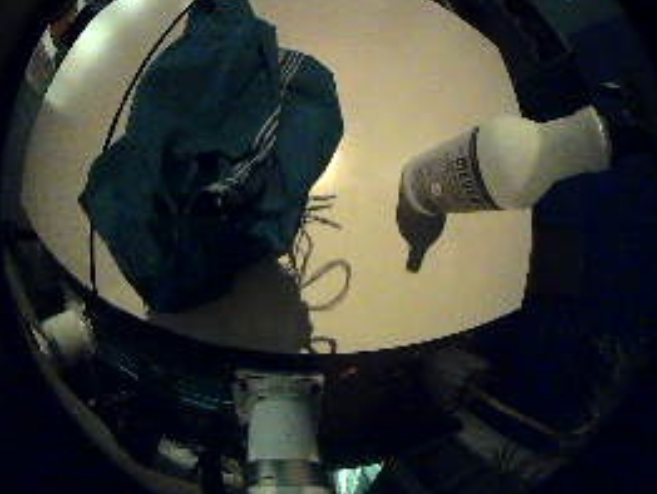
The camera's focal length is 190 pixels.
Input: What depth does the camera see the white spray bottle at (507, 166) at?
Output: approx. 8.5 centimeters
Input: How far off is the white spray bottle at (507, 166) from the light table at (420, 63)?
Output: approx. 28.5 centimeters
Input: Let me know the depth of the light table at (420, 63).
Output: approx. 20.0 centimeters
Input: what is distance of pixel (475, 144) to the camera
Output: approx. 10.5 centimeters
Input: which of pixel (214, 119) and pixel (312, 46) does the camera see from farther away
Output: pixel (312, 46)
Input: Where along the depth axis is pixel (497, 151), counting from the camera?
Output: approx. 8.7 centimeters
Input: Distance, pixel (357, 332) to pixel (475, 144)?
Output: approx. 23.4 centimeters
